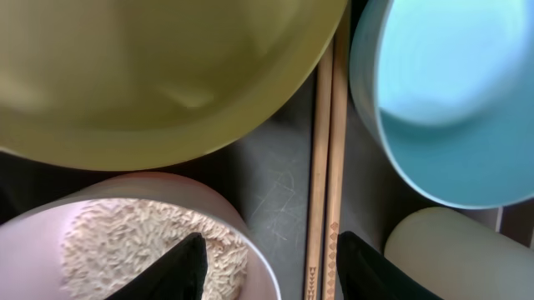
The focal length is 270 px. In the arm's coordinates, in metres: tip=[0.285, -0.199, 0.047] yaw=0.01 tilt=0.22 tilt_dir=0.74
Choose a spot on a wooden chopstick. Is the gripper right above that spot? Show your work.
Wooden chopstick: pixel (342, 40)
Spot straight below the gripper: (250, 183)
Offset right in the image: about 0.043 m
Offset up in the image: about 0.073 m
Image right, in the arm's axes = (cos(yaw), sin(yaw)) = (cos(0.01), sin(0.01)) = (1.000, 0.010)
Image up, in the arm's axes = (-sin(yaw), cos(yaw)) = (-0.010, 1.000)
Move = offset right * image right + offset up * image up = 0.043 * (1.000, 0.010) + 0.073 * (-0.010, 1.000) = (0.042, 0.073) m
New position = tip + move = (0.285, -0.199) + (0.042, 0.073) = (0.327, -0.126) m
Length of the move = sqrt(0.042^2 + 0.073^2) = 0.084 m
Lined up (within 0.02 m)? 0.084 >= 0.02, so no
